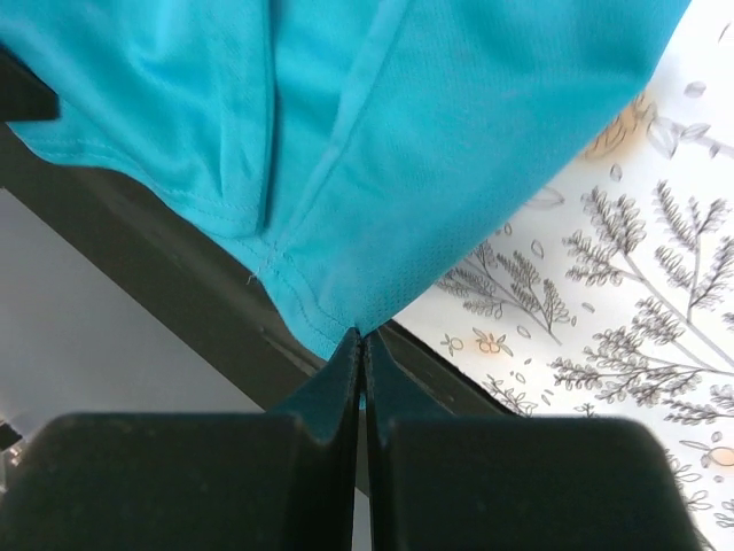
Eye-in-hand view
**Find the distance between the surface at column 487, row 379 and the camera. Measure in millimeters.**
About 203 mm

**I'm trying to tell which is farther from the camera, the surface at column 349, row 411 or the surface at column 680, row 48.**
The surface at column 680, row 48

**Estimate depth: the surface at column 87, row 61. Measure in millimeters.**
About 177 mm

